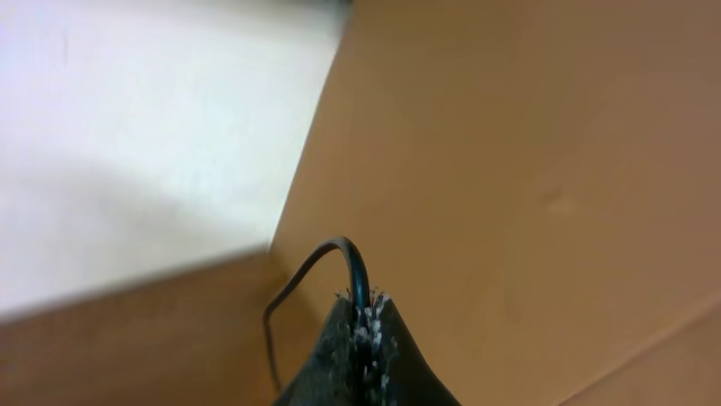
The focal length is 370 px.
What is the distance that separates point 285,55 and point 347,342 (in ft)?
1.32

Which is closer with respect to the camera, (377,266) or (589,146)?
(589,146)

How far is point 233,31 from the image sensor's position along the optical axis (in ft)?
1.18

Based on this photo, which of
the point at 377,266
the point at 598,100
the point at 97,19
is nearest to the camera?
the point at 598,100

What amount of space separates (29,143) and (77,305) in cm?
23.3

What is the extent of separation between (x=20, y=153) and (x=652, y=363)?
530 mm

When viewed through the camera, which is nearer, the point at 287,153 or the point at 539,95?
the point at 539,95

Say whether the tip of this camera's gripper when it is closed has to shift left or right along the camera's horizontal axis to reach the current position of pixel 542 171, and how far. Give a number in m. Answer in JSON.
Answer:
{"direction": "right", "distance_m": 0.152}

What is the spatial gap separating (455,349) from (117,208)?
39.7 cm

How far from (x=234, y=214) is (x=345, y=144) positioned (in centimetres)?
19.7

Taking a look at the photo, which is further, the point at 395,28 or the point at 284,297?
the point at 284,297

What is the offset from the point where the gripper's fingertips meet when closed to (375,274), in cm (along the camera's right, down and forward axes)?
(2.4, 5.7, 36.5)

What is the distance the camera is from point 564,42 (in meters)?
0.27

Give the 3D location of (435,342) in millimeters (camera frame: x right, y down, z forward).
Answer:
(89, 159, 413)

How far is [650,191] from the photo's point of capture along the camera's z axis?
252mm

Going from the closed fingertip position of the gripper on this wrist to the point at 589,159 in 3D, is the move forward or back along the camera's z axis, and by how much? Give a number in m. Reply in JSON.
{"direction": "forward", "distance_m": 0.178}

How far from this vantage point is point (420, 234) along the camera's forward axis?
1.301 ft

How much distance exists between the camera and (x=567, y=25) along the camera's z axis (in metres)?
0.27

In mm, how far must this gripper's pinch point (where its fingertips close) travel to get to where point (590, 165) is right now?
258

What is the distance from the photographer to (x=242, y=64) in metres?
0.39

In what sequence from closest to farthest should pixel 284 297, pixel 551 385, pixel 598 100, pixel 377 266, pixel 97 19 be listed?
1. pixel 598 100
2. pixel 97 19
3. pixel 551 385
4. pixel 377 266
5. pixel 284 297

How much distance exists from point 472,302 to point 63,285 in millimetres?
451

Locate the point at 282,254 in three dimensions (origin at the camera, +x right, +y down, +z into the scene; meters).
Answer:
(-0.123, 0.086, 0.599)

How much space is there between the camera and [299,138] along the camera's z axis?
19.82 inches

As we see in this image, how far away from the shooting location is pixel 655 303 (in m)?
0.26

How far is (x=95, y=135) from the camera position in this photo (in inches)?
13.14

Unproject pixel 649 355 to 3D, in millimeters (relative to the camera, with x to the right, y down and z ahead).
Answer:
(219, 116, 272)
